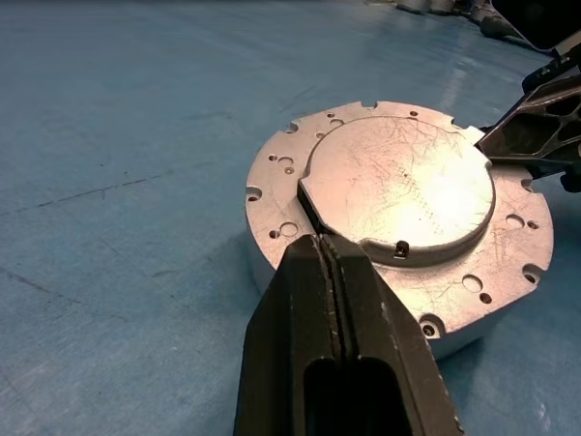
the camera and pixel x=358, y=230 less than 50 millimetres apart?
no

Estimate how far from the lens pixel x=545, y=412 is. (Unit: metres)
~0.115 metres

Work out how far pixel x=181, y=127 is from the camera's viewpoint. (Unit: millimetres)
~220 millimetres

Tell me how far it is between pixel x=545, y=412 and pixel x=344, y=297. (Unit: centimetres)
~9.2 centimetres

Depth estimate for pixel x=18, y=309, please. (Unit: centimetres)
~11.0 centimetres

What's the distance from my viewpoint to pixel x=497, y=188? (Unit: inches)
~5.1 inches

